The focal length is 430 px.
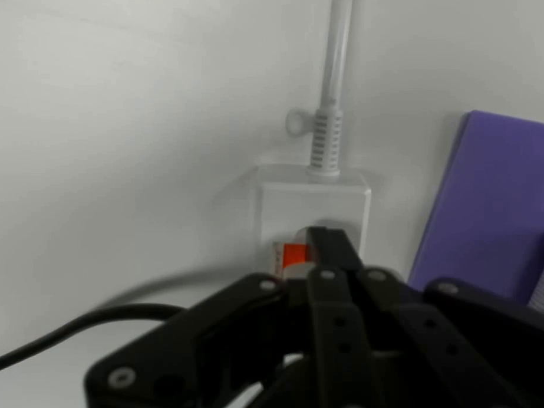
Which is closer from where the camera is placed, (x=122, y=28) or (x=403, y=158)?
(x=122, y=28)

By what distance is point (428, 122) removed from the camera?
0.218 meters

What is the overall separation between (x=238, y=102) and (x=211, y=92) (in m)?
0.014

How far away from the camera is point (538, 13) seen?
0.206 meters

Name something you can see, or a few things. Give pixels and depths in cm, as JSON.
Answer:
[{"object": "switch", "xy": [294, 254], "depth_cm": 19.2}]

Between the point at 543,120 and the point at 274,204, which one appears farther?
the point at 543,120

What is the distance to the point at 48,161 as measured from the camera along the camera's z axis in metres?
0.217

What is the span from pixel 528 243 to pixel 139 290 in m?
0.213

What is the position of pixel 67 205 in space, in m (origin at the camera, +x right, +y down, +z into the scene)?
(-0.108, 0.001, 0.224)

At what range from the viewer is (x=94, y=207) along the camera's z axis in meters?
0.225

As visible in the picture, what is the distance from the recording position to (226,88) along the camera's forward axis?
8.25 inches

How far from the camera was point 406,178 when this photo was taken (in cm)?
22.6

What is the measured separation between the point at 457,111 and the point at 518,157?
40 mm

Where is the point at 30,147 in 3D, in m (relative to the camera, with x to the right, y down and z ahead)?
(-0.122, -0.029, 0.214)

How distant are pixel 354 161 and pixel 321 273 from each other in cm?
10.7

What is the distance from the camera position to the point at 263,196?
18.6 cm

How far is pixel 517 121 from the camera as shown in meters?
0.218

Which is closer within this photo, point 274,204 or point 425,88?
point 274,204
